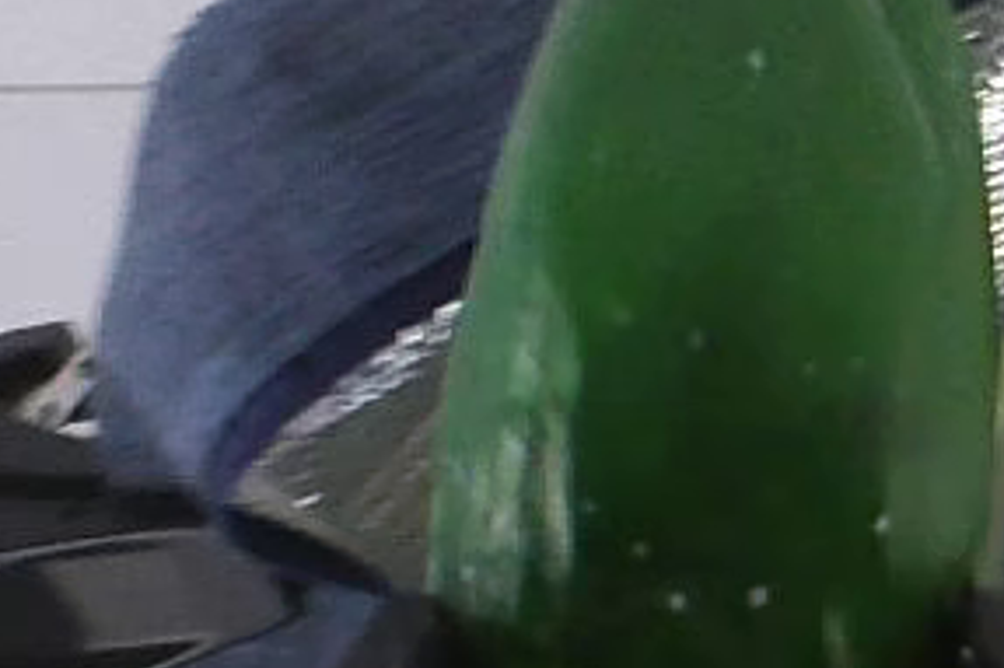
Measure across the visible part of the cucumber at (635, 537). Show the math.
Real size ≈ 3.5 cm
Edges: (431, 530), (977, 550)
Size in the image = √((977 - 431)² + (550 - 530)²) = 546 px
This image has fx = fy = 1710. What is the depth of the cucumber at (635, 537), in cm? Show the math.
Depth = focal length × real size / size in the image = 1710 × 3.5 / 546 = 11.0 cm
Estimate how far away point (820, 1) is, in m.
0.10
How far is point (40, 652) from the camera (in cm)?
27.8
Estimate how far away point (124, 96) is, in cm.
97.0
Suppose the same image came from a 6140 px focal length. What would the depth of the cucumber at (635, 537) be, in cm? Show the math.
Depth = focal length × real size / size in the image = 6140 × 3.5 / 546 = 39.4 cm
